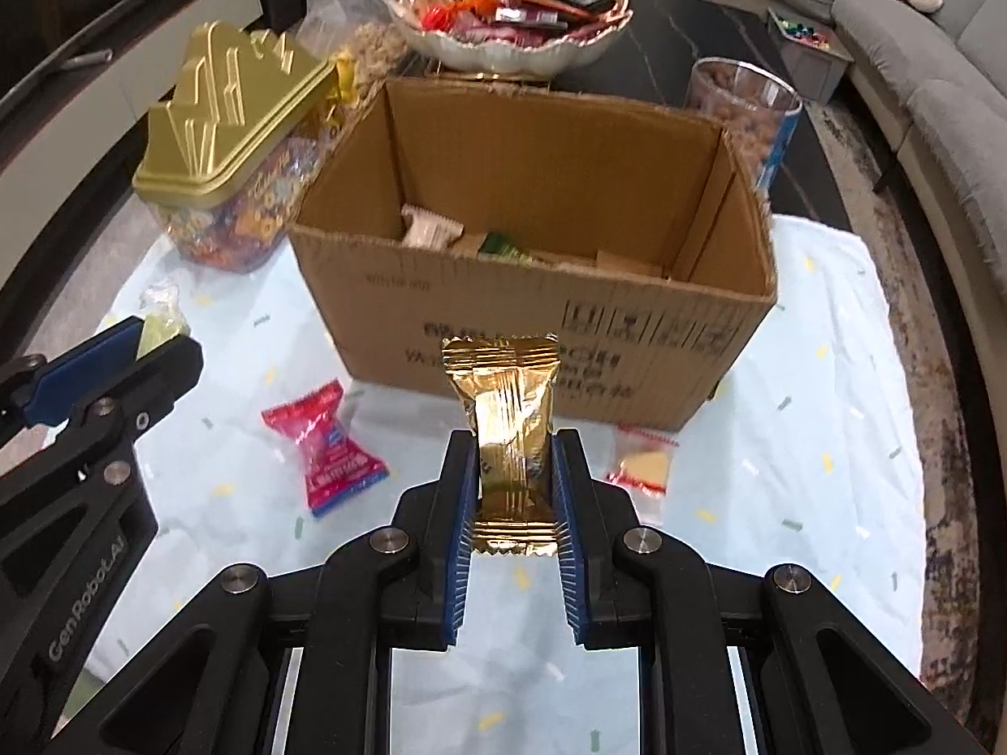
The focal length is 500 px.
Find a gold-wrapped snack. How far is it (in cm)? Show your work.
Location: (503, 380)
Edge pixels: (501, 338), (501, 553)
Apparent size = 553 − 338 = 215 px
Physical size ≈ 5.3 cm
Depth = focal length × physical size ÷ apparent size = 500 × 5.3 ÷ 215 = 12.3 cm
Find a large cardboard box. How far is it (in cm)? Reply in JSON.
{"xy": [611, 189], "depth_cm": 34.1}
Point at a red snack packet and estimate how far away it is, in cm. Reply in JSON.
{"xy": [341, 468], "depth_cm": 28.3}
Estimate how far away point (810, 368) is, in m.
0.348
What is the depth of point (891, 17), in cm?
106.3
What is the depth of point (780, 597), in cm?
6.1
